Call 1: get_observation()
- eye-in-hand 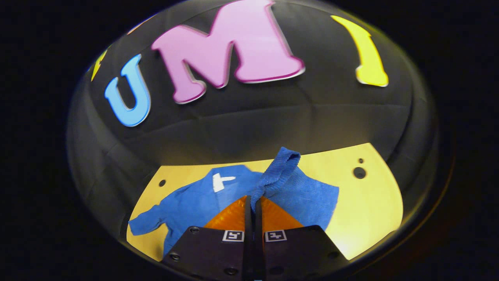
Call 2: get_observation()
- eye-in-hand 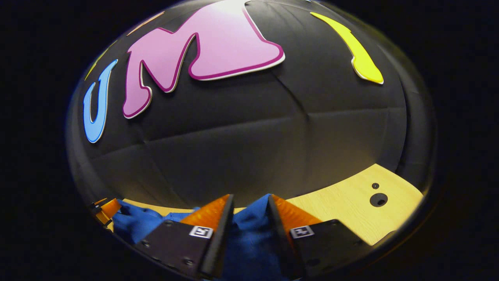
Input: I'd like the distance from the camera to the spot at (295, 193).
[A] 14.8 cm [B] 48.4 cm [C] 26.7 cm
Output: C
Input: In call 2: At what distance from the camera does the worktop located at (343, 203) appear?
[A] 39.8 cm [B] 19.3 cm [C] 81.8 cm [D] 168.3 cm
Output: B
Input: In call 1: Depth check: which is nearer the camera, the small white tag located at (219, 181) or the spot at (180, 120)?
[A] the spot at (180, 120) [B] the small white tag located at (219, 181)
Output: A
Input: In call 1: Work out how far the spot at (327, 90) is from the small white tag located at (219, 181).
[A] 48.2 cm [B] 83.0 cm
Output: A
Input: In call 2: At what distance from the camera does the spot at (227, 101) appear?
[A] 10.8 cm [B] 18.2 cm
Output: B
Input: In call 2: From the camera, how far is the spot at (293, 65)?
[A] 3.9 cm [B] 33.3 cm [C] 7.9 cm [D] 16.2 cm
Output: D
